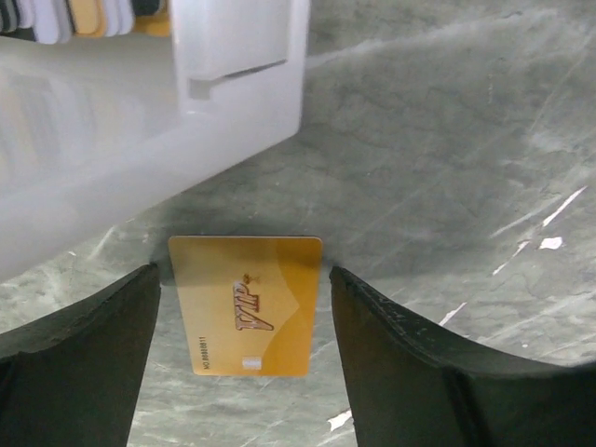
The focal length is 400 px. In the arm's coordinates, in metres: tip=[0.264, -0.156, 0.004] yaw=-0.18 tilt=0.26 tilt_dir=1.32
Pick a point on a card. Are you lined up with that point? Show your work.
Card: at (244, 277)
Spot straight below the gripper: (245, 271)
Error right in the picture: about -0.001 m
Error up in the picture: about -0.002 m
Picture right, in the arm's axes = (cos(yaw), sin(yaw)) = (cos(-0.18), sin(-0.18)) = (0.984, -0.179)
Picture up, in the arm's axes = (-sin(yaw), cos(yaw)) = (0.179, 0.984)
Move = error right * picture right + error up * picture up = -0.001 * (0.984, -0.179) + (-0.002) * (0.179, 0.984) = (-0.001, -0.002) m
Target = tip + move = (0.264, -0.156) + (-0.001, -0.002) = (0.263, -0.158) m
Distance to move = sqrt((-0.001)^2 + (-0.002)^2) = 0.002 m
Lined up (within 0.02 m)? 0.002 < 0.02, so yes
